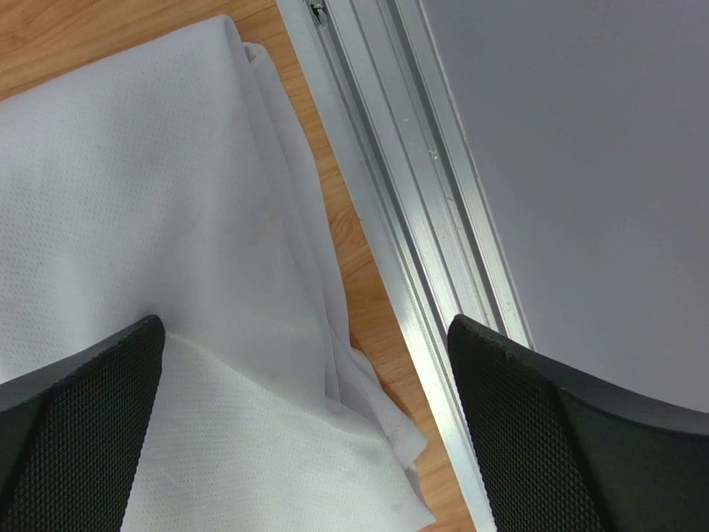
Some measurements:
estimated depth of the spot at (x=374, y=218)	7.1 inches
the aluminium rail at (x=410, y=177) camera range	7.3 inches
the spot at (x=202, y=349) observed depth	5.9 inches
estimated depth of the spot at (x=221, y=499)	6.3 inches
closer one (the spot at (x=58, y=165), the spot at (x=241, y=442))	the spot at (x=58, y=165)
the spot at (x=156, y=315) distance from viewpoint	5.5 inches
